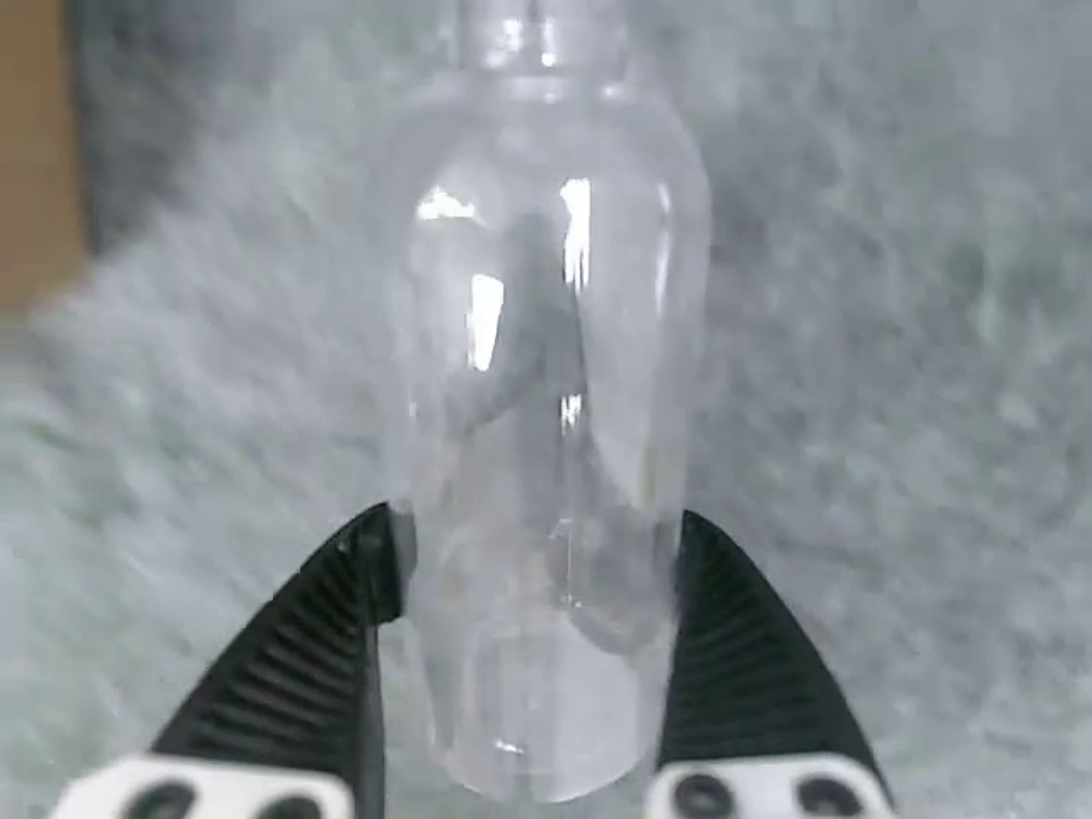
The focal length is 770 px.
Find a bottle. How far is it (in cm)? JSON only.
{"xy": [499, 178], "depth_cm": 10.5}
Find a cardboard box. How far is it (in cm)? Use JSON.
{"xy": [43, 248], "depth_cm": 11.4}
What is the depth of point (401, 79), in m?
0.107
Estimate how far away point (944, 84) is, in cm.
10.3
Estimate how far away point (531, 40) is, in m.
0.099
